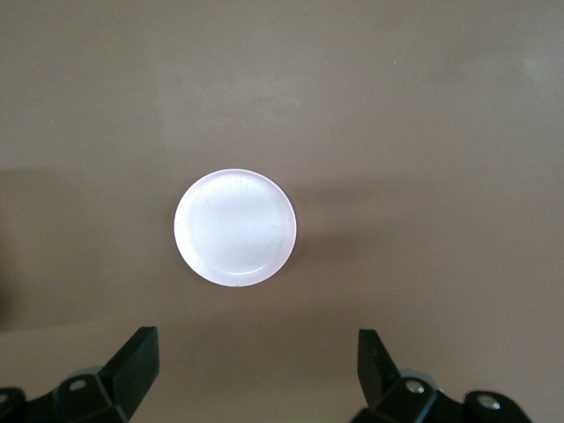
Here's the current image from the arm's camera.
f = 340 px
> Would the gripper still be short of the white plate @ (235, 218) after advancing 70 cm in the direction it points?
Nope
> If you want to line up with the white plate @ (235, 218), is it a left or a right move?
Left
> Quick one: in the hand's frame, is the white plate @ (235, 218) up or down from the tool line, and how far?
Up: 0.9 cm
